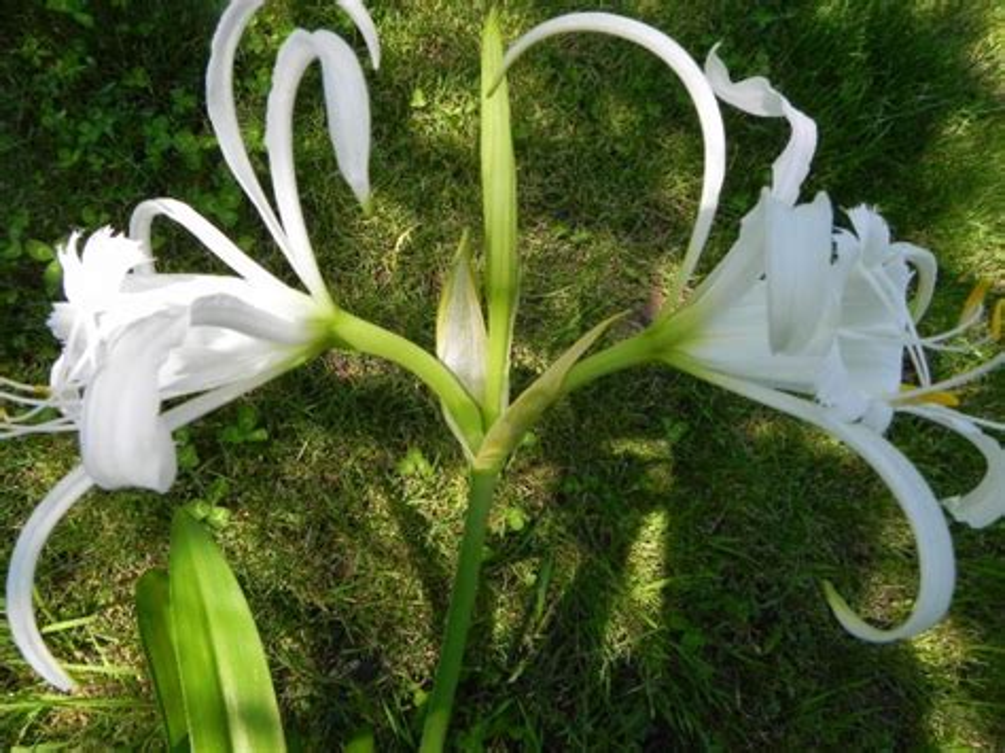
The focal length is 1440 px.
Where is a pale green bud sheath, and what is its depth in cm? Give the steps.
Location: (499, 219)
Opposite edges: (495, 11), (499, 414)
Span in the image = √((499 - 495)² + (414 - 11)²) = 403 px
True span ≈ 10.3 cm
Distance = focal length × true span / span in the image = 1440 × 10.3 / 403 = 36.8 cm
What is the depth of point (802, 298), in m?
0.291
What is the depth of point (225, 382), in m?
0.348
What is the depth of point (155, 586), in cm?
41.5
